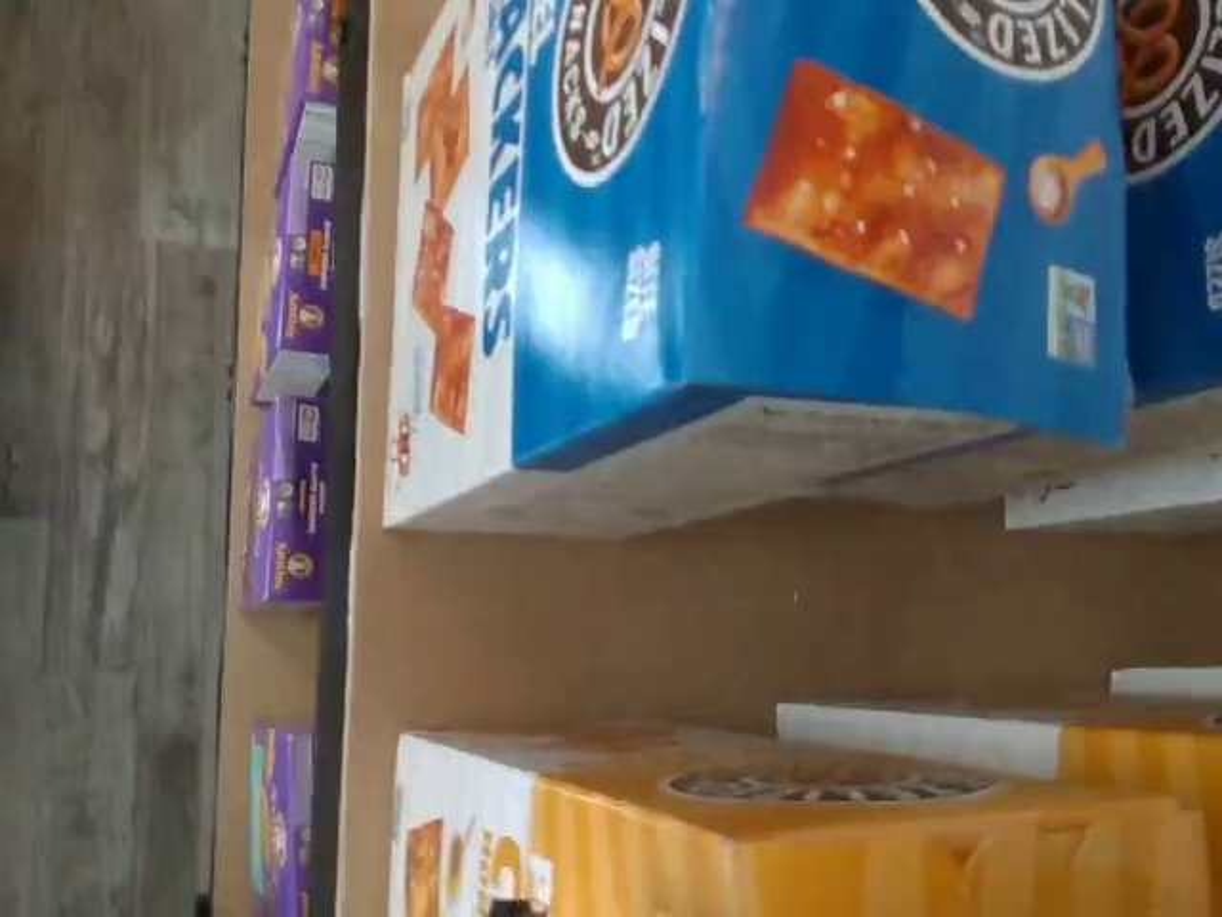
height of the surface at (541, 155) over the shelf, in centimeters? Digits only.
14.4

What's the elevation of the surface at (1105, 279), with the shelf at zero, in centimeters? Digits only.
21.5

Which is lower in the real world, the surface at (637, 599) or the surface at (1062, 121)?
surface at (637, 599)

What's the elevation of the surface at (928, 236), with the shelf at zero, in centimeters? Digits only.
21.8

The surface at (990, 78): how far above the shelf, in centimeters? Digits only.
21.8

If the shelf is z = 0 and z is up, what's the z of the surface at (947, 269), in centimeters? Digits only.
21.8

